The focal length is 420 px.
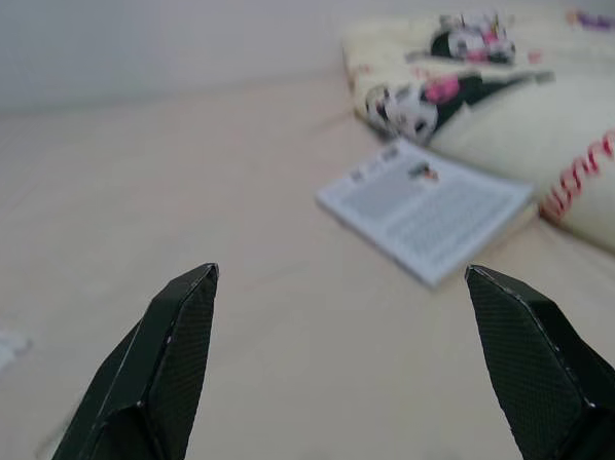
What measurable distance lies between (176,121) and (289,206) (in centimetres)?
48.7

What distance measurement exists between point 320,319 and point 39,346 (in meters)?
0.279

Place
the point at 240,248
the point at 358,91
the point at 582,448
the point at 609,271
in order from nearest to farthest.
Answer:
the point at 582,448
the point at 609,271
the point at 240,248
the point at 358,91

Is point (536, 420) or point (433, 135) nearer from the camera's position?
point (536, 420)

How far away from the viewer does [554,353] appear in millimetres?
74

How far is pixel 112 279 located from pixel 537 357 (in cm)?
47.6

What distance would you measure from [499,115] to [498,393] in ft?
1.395

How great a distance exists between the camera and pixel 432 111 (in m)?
0.517

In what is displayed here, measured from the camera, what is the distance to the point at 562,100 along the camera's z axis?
41.0 cm

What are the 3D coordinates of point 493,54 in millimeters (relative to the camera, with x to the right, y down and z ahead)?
(342, -323, 754)

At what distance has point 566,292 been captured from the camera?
349 mm

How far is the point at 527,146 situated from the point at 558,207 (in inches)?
2.78

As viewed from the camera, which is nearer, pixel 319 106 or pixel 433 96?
pixel 433 96

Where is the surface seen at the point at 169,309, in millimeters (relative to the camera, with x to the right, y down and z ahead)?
(-28, 16, 84)

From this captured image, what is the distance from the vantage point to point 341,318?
0.367 m

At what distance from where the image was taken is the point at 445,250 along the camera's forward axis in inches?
15.62

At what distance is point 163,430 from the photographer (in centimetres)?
7.1

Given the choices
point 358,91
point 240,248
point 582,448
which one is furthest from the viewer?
point 358,91

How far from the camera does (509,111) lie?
44.4 centimetres

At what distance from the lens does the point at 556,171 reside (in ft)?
1.283

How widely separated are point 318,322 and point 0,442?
0.268 m

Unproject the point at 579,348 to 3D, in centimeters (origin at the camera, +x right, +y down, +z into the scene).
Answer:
(4.9, 2.1, 7.5)

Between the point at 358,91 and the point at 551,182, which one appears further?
the point at 358,91
